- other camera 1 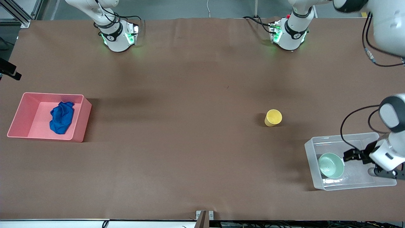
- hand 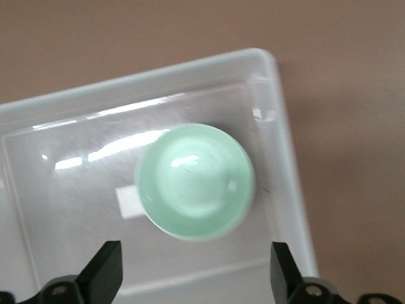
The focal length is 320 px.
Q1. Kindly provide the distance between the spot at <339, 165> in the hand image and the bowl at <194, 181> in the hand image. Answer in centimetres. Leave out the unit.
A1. 16.8

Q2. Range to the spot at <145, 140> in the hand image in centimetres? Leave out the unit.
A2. 37.1

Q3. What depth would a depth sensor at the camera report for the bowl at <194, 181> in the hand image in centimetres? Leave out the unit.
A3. 37.2

